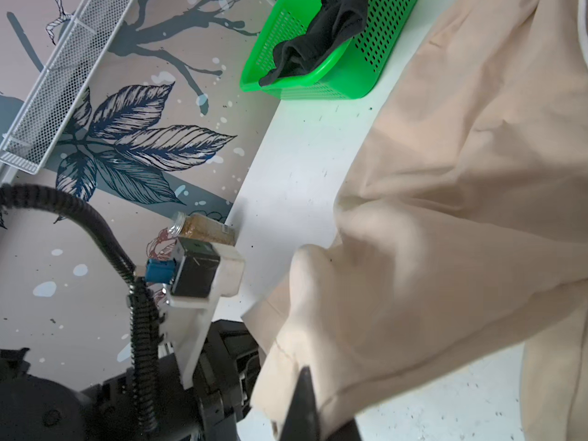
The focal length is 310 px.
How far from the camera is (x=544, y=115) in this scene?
0.239 m

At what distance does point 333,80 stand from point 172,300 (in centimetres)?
33.3

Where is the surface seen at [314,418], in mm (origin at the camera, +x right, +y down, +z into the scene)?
(5, 42, 74)

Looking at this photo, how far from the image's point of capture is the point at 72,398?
170 millimetres

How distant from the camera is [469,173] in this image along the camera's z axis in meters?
0.264

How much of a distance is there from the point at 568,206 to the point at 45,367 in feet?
2.847

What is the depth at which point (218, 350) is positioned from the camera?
0.249m

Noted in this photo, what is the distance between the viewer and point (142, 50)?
2.065 ft

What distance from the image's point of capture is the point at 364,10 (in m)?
0.328

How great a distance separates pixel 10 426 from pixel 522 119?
0.382m

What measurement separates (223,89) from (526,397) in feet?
2.356

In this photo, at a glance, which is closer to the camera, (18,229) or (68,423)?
(68,423)

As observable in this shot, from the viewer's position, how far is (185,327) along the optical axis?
23.4 cm

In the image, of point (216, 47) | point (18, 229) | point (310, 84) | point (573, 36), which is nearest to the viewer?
point (573, 36)

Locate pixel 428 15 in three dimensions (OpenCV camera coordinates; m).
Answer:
(0.187, -0.266, 0.401)

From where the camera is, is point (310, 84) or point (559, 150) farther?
point (310, 84)

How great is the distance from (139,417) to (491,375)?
242 millimetres

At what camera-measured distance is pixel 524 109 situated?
0.833 ft

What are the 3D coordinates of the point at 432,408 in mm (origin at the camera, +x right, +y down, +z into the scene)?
(109, 136, 241)

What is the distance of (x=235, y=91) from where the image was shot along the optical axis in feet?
2.381

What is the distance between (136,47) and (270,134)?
0.985 ft

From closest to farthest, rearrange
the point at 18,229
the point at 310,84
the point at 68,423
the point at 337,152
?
the point at 68,423, the point at 310,84, the point at 337,152, the point at 18,229

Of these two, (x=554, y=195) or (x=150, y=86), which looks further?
(x=150, y=86)
